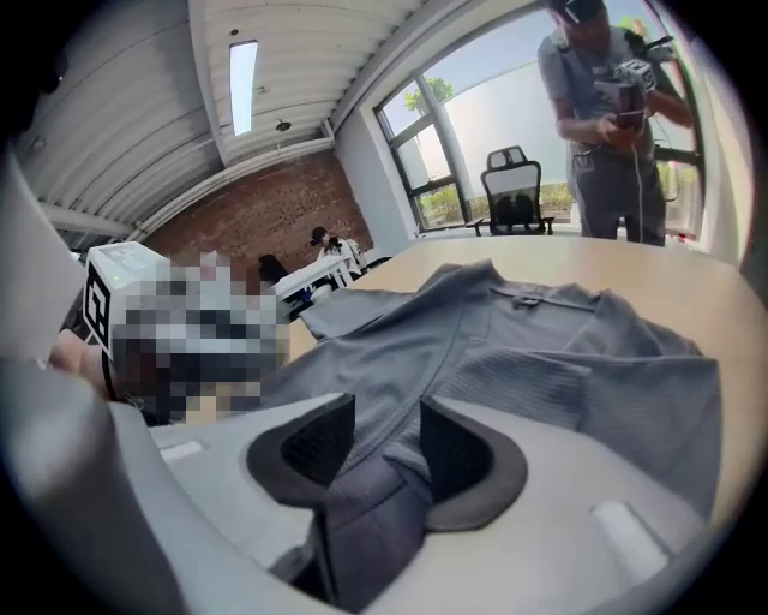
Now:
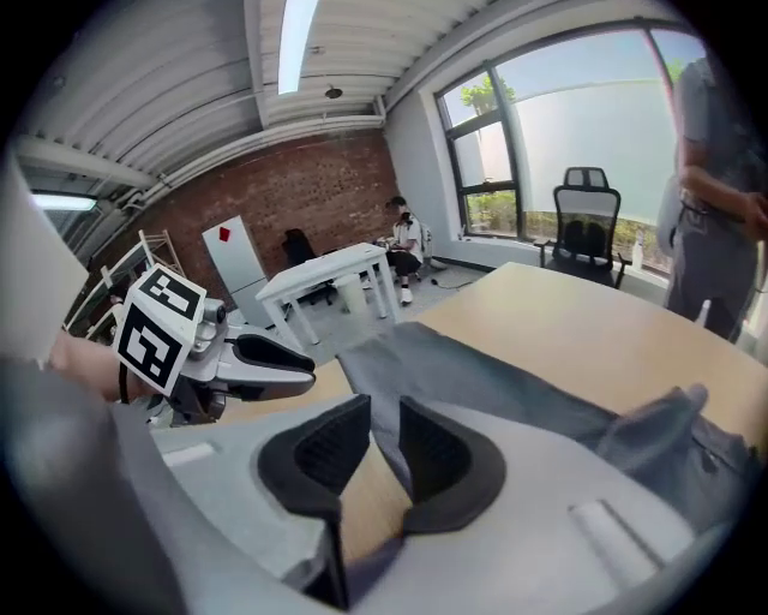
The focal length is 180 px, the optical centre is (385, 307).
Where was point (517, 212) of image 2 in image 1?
[460, 201]
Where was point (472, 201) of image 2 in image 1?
[425, 200]
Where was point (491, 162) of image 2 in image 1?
[432, 162]
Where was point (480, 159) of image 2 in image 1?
[422, 161]
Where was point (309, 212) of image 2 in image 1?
[277, 237]
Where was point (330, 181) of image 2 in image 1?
[293, 206]
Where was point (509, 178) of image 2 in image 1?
[448, 173]
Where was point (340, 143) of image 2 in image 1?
[296, 169]
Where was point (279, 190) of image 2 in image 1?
[247, 221]
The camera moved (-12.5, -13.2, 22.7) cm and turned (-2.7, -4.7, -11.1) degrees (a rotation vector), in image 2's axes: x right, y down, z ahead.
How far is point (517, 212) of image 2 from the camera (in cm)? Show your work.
Match in image 1: (460, 201)
Lens distortion: too large to triangulate
Depth by eye ≈ 165.0 cm
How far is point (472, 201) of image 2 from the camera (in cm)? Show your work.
Match in image 1: (425, 200)
Lens distortion: too large to triangulate
Depth by eye ≈ 219.6 cm
